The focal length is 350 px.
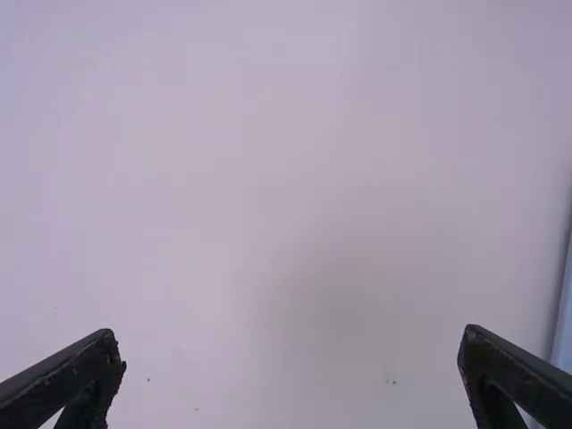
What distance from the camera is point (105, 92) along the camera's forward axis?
27.7 cm

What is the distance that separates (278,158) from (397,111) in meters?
0.097

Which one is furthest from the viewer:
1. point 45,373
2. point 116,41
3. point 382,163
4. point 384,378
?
point 116,41

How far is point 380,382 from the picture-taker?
23.8 cm

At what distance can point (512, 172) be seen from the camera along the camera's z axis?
254 millimetres

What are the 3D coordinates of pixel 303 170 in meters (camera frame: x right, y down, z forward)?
(0.012, -0.036, 0.261)

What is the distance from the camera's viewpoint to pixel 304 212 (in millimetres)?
257

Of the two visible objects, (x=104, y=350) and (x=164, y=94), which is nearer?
(x=104, y=350)

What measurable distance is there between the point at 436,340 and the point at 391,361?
0.111ft

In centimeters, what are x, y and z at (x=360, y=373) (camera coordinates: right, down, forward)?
(5.0, 10.6, 23.9)

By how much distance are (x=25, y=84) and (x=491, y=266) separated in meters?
0.385

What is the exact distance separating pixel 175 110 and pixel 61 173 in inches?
3.98

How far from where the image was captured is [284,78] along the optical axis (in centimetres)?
27.3

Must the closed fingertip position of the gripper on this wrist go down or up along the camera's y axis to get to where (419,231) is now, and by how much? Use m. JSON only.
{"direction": "up", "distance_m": 0.026}

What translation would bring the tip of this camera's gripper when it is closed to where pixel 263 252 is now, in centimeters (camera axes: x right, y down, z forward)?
(-1.8, -1.0, 15.9)

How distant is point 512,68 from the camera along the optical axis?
26.6 centimetres

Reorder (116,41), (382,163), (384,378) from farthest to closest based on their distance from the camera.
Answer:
1. (116,41)
2. (382,163)
3. (384,378)

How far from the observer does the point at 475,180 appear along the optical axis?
0.254 meters

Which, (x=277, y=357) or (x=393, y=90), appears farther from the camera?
(x=393, y=90)

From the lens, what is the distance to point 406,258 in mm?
249

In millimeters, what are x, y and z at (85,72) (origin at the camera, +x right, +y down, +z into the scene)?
(-163, -118, 281)

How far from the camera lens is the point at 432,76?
0.268 meters

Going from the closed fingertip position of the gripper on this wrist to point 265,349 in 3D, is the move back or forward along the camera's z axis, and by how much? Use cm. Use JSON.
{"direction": "forward", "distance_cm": 14.9}

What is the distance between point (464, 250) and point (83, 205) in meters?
0.283

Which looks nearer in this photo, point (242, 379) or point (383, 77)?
point (242, 379)

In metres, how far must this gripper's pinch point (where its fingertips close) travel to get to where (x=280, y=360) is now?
0.161

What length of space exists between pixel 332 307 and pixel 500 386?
0.566ft
